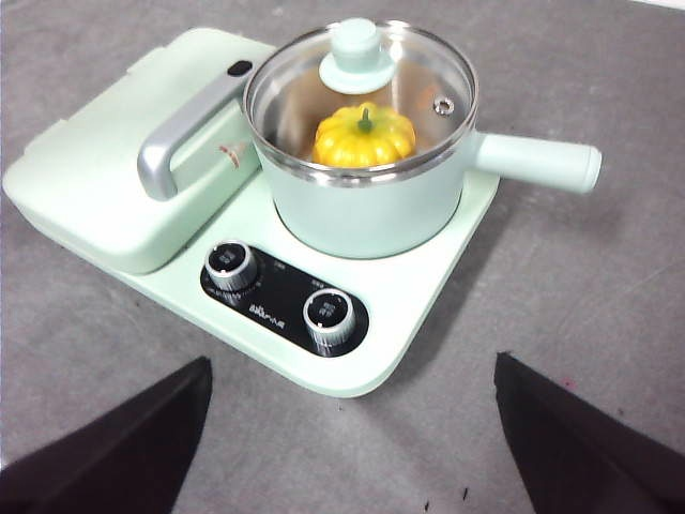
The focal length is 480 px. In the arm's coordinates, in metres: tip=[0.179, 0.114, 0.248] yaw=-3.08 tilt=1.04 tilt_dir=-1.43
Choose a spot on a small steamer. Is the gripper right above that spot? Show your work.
Small steamer: pixel (369, 205)
Where the gripper would land: below the picture
Error right in the picture ≈ -0.003 m
Error up in the picture ≈ 0.160 m
Picture right, in the arm's axes = (cos(yaw), sin(yaw)) = (cos(-3.08), sin(-3.08)) = (-0.998, -0.062)
Picture up, in the arm's axes = (-sin(yaw), cos(yaw)) = (0.062, -0.998)
Move = error right · picture right + error up · picture up = -0.003 · (-0.998, -0.062) + 0.160 · (0.062, -0.998) = (0.013, -0.159) m
New position = tip + move = (0.179, 0.114) + (0.013, -0.159) = (0.192, -0.045) m
Distance to move = √(0.013² + (-0.159)²) = 0.160 m
Lined up (within 0.02 m)? 0.160 ≥ 0.02, so no
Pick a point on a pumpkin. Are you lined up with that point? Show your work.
Pumpkin: pixel (364, 135)
Where the gripper would land: below the picture
Error right in the picture ≈ -0.005 m
Error up in the picture ≈ 0.236 m
Picture right, in the arm's axes = (cos(yaw), sin(yaw)) = (cos(-3.08), sin(-3.08)) = (-0.998, -0.062)
Picture up, in the arm's axes = (-sin(yaw), cos(yaw)) = (0.062, -0.998)
Move = error right · picture right + error up · picture up = -0.005 · (-0.998, -0.062) + 0.236 · (0.062, -0.998) = (0.020, -0.235) m
New position = tip + move = (0.179, 0.114) + (0.020, -0.235) = (0.199, -0.121) m
Distance to move = √(0.020² + (-0.235)²) = 0.236 m
Lined up (within 0.02 m)? 0.236 ≥ 0.02, so no
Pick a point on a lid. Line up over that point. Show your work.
Lid: pixel (359, 80)
Where the gripper would land: below the picture
Error right in the picture ≈ -0.003 m
Error up in the picture ≈ 0.220 m
Picture right, in the arm's axes = (cos(yaw), sin(yaw)) = (cos(-3.08), sin(-3.08)) = (-0.998, -0.062)
Picture up, in the arm's axes = (-sin(yaw), cos(yaw)) = (0.062, -0.998)
Move = error right · picture right + error up · picture up = -0.003 · (-0.998, -0.062) + 0.220 · (0.062, -0.998) = (0.017, -0.219) m
New position = tip + move = (0.179, 0.114) + (0.017, -0.219) = (0.196, -0.105) m
Distance to move = √(0.017² + (-0.219)²) = 0.220 m
Lined up to begin with (within 0.02 m)? 0.220 ≥ 0.02, so no
